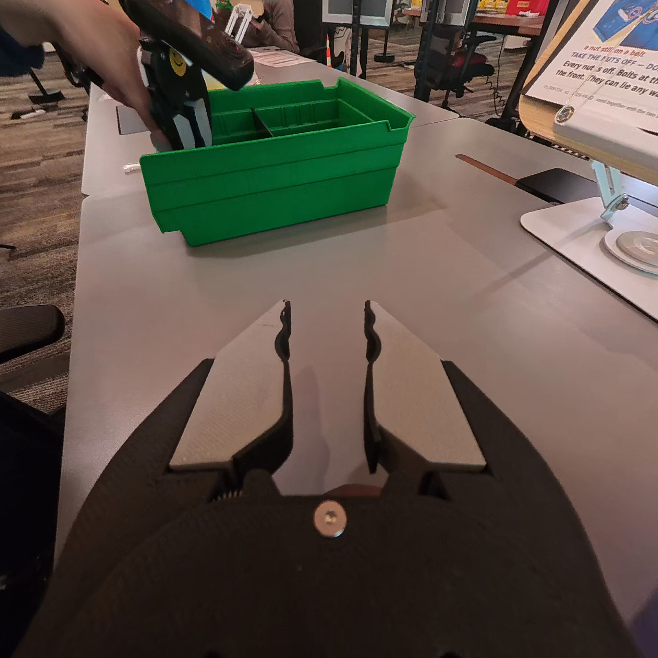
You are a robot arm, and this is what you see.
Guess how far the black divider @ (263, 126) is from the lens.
About 0.387 m.
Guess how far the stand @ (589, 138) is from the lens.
About 0.227 m.
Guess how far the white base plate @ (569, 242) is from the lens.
About 0.319 m.
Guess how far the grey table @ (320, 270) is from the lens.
About 0.300 m.
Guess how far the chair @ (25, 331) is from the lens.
About 0.335 m.
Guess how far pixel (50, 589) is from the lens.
About 0.045 m.
